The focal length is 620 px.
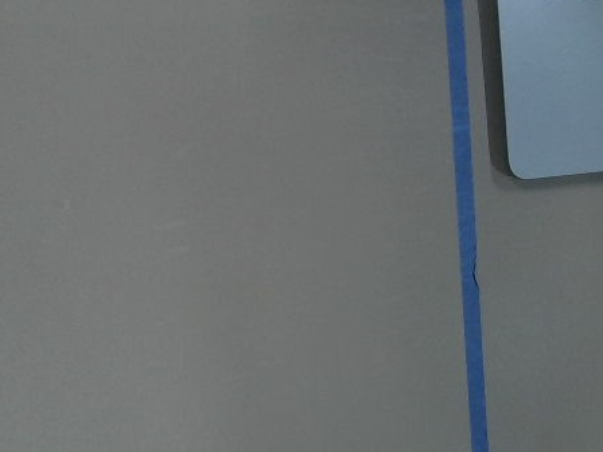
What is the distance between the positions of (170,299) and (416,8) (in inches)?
7.44

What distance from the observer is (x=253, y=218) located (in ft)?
1.005

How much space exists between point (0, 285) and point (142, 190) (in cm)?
7.5

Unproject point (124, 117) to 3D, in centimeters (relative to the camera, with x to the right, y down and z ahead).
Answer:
(-8.0, -4.9, 29.4)

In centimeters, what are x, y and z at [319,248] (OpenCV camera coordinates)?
(0.9, 1.1, 31.3)

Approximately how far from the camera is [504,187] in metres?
0.331

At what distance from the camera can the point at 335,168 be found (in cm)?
31.3

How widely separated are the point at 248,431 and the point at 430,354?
102 millimetres

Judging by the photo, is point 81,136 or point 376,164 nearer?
point 81,136

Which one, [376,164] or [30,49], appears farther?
[376,164]

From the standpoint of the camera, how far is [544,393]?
340 mm

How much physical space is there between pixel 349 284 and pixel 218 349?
0.237 ft

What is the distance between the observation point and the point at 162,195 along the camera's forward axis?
0.298 m

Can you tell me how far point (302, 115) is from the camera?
0.310 metres

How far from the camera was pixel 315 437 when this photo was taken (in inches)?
12.41

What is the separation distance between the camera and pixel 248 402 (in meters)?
0.308

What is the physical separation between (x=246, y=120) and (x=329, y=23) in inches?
2.46

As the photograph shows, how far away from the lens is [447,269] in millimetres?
326

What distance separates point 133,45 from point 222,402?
17.3 centimetres

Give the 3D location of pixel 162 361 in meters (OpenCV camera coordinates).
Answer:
(-0.066, 0.065, 0.300)
